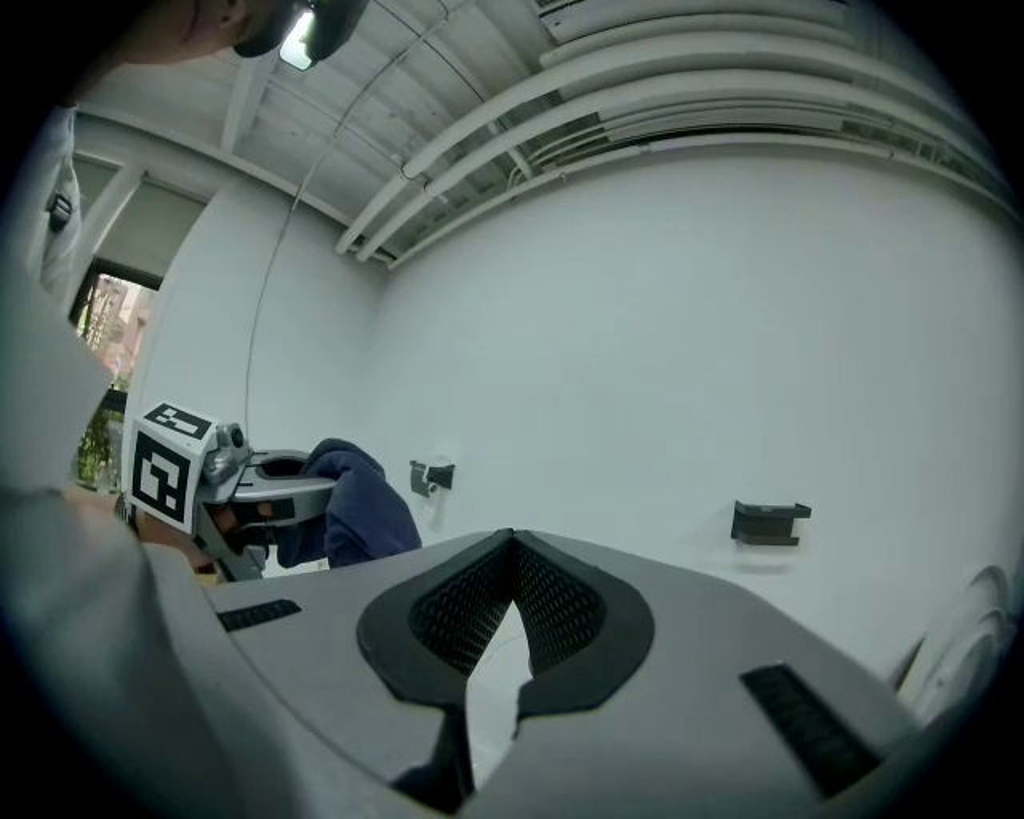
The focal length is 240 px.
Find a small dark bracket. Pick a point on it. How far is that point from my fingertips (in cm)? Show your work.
Where the fingertips would meet: at (501, 524), depth ≈ 10.7 cm
Small dark bracket: at (424, 479), depth ≈ 89.6 cm
Forward = object depth − fingertip depth = 89.6 − 10.7 = 78.9 cm
Right of the fingertips ≈ -35.3 cm
Down from the fingertips ≈ 21.2 cm
Distance = √(forward² + right² + down²) = √(78.9² + (-35.3)² + 21.2²) = 89.0 cm
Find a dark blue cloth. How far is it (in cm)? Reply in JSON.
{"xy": [368, 522], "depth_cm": 15.5}
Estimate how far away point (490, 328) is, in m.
1.005
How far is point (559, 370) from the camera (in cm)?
79.2
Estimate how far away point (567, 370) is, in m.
0.777
